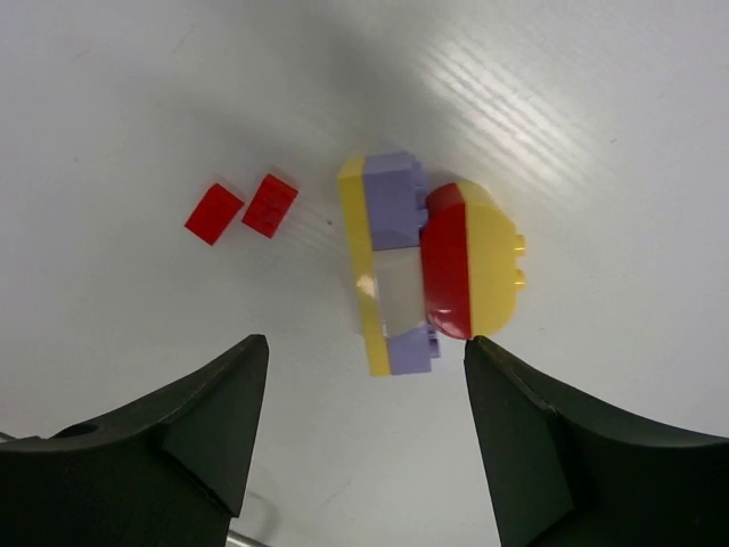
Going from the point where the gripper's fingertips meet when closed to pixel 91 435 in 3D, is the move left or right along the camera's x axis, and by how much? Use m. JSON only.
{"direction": "left", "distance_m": 0.042}

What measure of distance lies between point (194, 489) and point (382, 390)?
0.560ft

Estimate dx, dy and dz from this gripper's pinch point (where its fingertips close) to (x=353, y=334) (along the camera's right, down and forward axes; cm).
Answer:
(-0.7, 0.8, 8.9)

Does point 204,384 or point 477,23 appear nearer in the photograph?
point 204,384

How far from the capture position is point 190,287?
0.749 ft

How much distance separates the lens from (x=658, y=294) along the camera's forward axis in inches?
8.68

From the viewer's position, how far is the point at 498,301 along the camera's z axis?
0.621 ft

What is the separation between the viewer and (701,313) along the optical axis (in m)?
0.225

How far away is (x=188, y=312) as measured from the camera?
0.235m

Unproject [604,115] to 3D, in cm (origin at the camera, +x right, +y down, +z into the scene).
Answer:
(9.6, -6.8, 18.5)

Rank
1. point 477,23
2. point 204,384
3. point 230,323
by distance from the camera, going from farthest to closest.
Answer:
point 230,323
point 477,23
point 204,384

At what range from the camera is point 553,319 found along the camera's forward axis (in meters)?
0.229

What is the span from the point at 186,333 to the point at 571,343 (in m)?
0.205

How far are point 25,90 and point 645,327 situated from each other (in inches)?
12.18

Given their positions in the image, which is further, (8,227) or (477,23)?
(8,227)

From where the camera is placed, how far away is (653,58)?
0.175 m

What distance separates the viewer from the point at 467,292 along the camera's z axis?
18.6 centimetres

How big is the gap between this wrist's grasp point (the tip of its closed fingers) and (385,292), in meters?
0.036

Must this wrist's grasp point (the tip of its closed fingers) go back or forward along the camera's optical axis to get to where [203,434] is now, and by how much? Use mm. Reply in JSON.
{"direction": "back", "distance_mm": 55}

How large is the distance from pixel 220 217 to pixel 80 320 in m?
0.109

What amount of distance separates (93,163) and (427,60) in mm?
154

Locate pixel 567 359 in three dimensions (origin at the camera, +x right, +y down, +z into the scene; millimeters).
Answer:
(105, 43, 240)

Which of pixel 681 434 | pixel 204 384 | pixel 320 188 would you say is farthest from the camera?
pixel 320 188

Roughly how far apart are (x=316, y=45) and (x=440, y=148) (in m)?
0.066

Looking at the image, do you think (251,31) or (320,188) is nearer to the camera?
(251,31)

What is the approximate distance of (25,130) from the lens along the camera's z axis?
0.643ft

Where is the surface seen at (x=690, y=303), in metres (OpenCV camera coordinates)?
(0.159, 0.012, 0.222)
